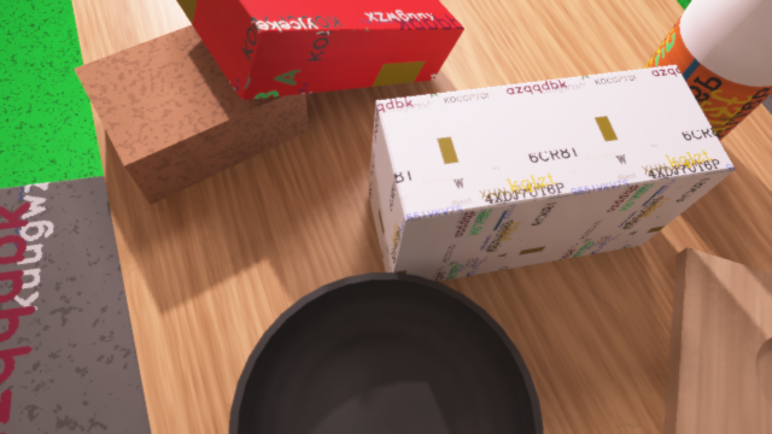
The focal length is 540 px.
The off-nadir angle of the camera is 27 degrees.
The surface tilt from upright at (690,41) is 0 degrees.
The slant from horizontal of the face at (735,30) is 61 degrees.
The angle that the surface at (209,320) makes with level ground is 0 degrees.
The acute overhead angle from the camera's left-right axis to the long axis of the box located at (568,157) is 12 degrees.
